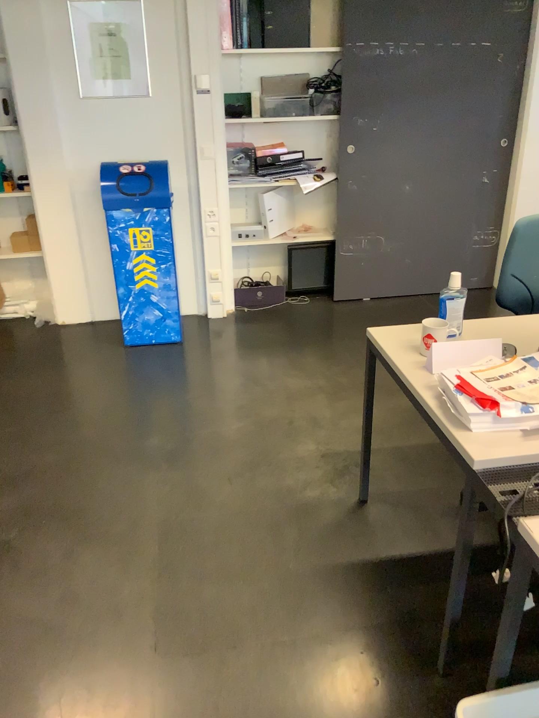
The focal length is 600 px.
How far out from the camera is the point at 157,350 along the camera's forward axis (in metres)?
3.71

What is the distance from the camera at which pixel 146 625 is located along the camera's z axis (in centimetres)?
185

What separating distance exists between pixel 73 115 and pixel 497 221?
2.97 m

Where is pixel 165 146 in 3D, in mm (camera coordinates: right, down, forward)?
(-644, -1289, 3750)

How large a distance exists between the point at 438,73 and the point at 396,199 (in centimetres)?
82

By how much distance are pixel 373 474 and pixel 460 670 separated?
91cm

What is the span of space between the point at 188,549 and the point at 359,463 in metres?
0.71

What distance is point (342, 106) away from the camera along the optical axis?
383 cm

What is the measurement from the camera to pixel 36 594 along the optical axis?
196 cm

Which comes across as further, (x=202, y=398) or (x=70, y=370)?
(x=70, y=370)

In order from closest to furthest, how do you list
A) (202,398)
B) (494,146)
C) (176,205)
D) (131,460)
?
(131,460)
(202,398)
(176,205)
(494,146)

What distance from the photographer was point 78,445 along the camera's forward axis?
274cm

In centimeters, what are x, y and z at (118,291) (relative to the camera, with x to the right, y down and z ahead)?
(-92, -37, 367)

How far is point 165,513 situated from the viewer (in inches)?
91.3

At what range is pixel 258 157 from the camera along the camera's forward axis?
4051 mm

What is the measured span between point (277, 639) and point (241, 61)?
3462mm

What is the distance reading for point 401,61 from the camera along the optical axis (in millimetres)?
3770

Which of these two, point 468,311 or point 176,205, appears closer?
point 468,311

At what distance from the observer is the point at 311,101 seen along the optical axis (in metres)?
3.98

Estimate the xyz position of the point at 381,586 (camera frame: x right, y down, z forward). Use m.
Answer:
(0.37, 0.77, 1.96)

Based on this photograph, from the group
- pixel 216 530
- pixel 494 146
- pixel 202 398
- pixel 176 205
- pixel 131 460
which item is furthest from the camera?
pixel 494 146

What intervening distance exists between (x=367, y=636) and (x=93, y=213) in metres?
3.04

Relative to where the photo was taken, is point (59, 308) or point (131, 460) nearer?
point (131, 460)
